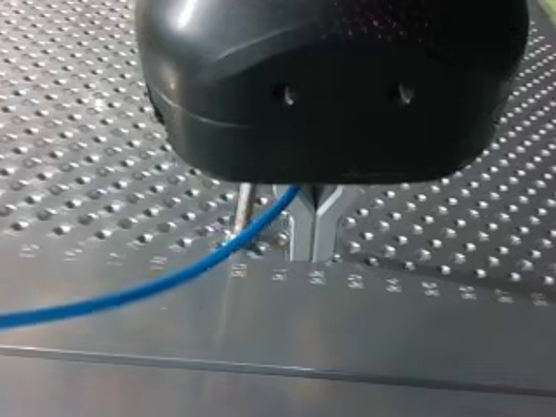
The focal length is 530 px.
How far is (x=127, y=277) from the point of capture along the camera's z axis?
24.7 centimetres

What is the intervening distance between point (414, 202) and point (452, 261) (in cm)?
4.9

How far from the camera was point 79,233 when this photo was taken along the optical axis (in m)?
0.263

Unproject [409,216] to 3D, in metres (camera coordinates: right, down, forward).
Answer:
(0.078, 0.005, 0.315)

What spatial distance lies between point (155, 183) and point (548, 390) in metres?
0.223

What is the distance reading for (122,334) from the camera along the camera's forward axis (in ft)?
0.733

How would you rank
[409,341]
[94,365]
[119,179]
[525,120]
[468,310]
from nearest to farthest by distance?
[94,365] → [409,341] → [468,310] → [119,179] → [525,120]

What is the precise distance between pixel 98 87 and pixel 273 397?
0.826ft

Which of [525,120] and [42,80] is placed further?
[525,120]

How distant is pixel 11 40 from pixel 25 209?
0.629 ft

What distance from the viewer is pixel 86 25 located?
1.420ft

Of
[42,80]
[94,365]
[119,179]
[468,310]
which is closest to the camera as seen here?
[94,365]

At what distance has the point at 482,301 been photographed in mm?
272

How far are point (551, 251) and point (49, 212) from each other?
0.282m

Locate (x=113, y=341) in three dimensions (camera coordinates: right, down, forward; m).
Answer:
(-0.069, 0.056, 0.220)

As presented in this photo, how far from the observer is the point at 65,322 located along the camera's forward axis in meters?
0.223

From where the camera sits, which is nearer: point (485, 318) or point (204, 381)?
point (204, 381)

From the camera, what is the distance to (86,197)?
11.13 inches

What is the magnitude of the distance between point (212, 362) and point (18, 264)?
10.2cm

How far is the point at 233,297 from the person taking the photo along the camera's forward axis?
24.8 centimetres

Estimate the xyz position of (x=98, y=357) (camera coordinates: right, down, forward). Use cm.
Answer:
(-7.4, 6.1, 21.4)

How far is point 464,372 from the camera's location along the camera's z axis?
238 mm
